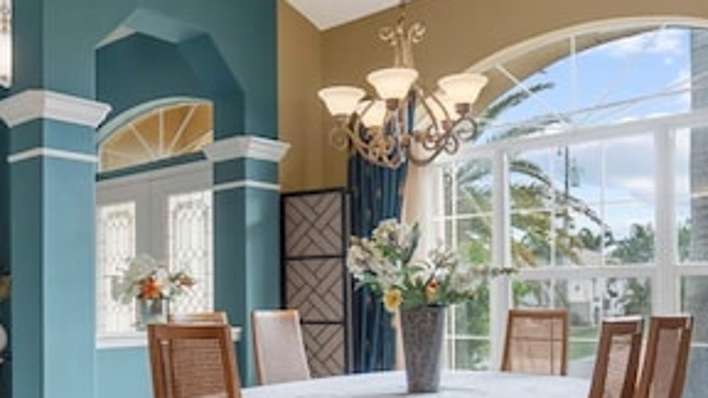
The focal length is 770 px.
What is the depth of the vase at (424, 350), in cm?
289.1
